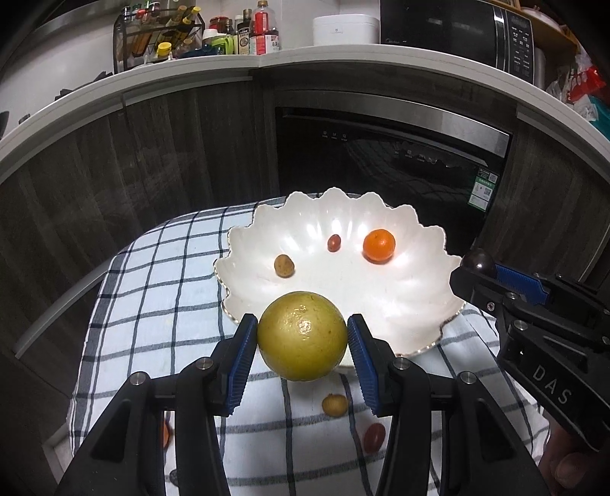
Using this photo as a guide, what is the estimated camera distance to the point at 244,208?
456 millimetres

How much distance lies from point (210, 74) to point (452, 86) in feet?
1.77

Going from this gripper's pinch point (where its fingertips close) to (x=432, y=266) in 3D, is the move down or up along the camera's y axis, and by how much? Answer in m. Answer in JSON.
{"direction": "up", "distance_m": 0.026}

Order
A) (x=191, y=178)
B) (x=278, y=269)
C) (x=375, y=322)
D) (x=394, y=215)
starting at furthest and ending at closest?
(x=191, y=178) → (x=394, y=215) → (x=278, y=269) → (x=375, y=322)

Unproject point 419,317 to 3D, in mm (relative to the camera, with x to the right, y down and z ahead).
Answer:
(135, 65, 237)

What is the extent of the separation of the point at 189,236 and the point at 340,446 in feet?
1.28

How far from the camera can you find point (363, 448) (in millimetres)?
152

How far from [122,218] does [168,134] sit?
218 millimetres

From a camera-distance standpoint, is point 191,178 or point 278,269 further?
point 191,178

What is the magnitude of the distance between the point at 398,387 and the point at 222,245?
351 mm

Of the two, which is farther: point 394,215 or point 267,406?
point 394,215

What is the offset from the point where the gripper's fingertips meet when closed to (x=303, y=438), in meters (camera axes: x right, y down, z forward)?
(0.002, 0.126, 0.034)

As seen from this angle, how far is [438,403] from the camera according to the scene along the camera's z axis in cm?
6.0

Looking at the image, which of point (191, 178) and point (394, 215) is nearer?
point (394, 215)

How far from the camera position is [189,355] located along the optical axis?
0.23 meters

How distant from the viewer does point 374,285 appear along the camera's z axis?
0.29 metres

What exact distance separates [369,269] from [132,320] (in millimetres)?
339

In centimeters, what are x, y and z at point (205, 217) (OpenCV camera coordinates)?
(-19.2, -8.6, 43.6)

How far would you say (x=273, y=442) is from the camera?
0.16m

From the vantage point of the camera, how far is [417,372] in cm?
6.9

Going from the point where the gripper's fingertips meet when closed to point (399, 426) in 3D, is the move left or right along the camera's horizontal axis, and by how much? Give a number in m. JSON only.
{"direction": "right", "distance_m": 0.027}

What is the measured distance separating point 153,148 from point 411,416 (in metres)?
0.59

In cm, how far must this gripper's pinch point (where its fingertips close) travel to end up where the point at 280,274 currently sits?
17.5

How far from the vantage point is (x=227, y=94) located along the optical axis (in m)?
0.47

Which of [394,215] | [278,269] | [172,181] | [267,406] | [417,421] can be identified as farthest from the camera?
[172,181]

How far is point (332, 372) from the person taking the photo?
0.22 meters

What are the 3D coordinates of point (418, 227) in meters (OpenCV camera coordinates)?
(0.168, -0.047, 0.303)
